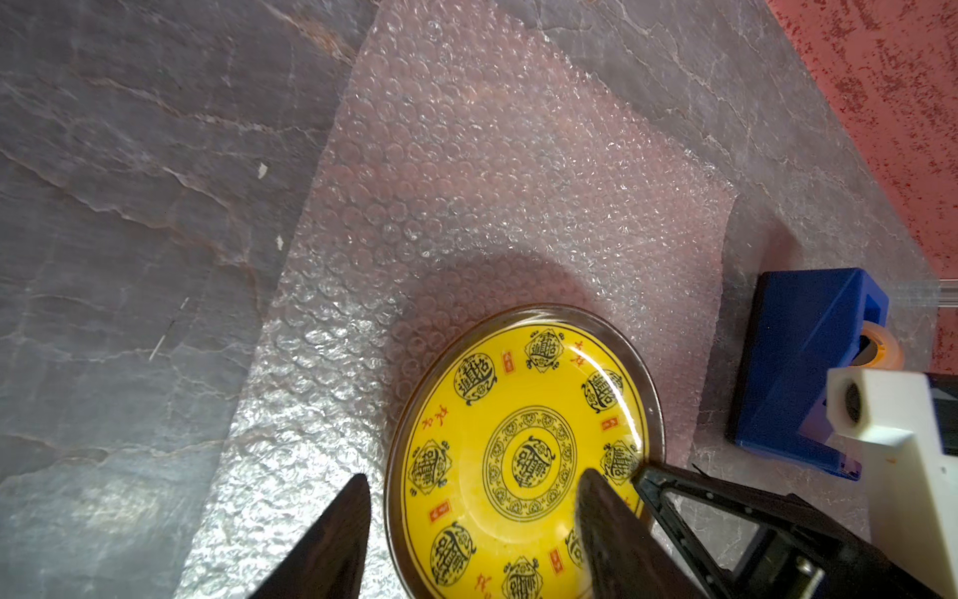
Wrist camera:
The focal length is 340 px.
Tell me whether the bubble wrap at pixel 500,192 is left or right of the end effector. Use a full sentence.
The bubble wrap at pixel 500,192 lies to the gripper's right.
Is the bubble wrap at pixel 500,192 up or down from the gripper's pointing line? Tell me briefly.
Move the gripper up.
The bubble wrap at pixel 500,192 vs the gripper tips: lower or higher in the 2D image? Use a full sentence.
The bubble wrap at pixel 500,192 is higher in the 2D image.
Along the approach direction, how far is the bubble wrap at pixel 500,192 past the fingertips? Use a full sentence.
Moving straight along its axis, the tool tip reaches the level of the bubble wrap at pixel 500,192 after 13.8cm.
